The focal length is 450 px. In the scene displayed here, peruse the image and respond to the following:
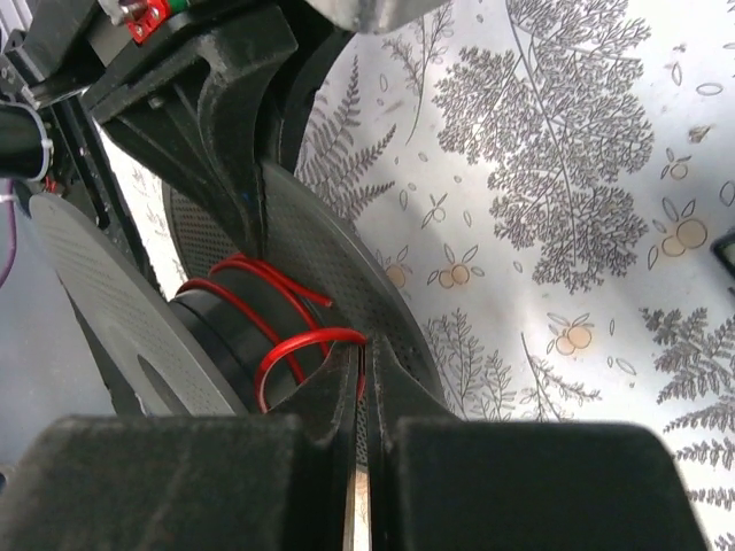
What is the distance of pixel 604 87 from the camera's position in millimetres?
179

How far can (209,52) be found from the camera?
9.3 centimetres

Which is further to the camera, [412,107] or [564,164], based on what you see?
[412,107]

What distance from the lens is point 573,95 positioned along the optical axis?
18.6cm

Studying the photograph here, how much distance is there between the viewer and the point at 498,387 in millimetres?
225

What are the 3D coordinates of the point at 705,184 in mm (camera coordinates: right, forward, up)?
(127, 168, 36)

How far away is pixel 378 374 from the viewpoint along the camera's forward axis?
10.1 centimetres

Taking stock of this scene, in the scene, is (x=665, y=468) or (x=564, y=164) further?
(x=564, y=164)

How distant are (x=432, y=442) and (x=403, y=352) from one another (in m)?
0.132

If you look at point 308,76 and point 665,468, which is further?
point 308,76

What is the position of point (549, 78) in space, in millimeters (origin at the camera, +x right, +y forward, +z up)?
(77, 189, 85)

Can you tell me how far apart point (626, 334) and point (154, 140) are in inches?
7.87

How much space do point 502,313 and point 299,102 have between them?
0.441 feet

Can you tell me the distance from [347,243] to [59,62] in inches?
3.86

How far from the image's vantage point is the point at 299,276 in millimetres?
184

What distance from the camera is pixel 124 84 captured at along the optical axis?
12.2cm

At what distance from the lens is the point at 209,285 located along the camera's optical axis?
0.194 metres
